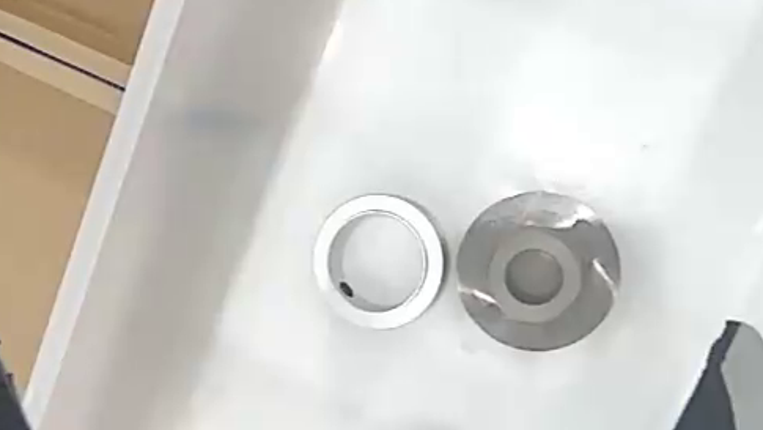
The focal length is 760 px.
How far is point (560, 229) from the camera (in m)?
0.25
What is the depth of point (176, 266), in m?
0.27
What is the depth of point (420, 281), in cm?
27.1
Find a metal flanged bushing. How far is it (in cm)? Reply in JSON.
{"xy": [534, 263], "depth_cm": 25.1}
